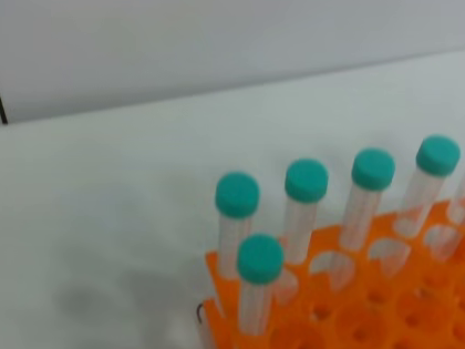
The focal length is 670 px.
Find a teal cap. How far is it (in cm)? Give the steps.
Position in the image: (306, 175)
Edges: (306, 158), (306, 203)
Size in pixels = 203 - 158 = 45 px
True size: about 2.2 cm
Distance from the camera = focal length * true size / size in pixels = 670 * 2.2 / 45 = 32.8 cm
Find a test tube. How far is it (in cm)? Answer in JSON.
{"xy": [237, 188], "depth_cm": 31.4}
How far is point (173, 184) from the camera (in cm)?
47.1
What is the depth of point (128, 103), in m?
0.520
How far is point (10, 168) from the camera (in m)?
0.464
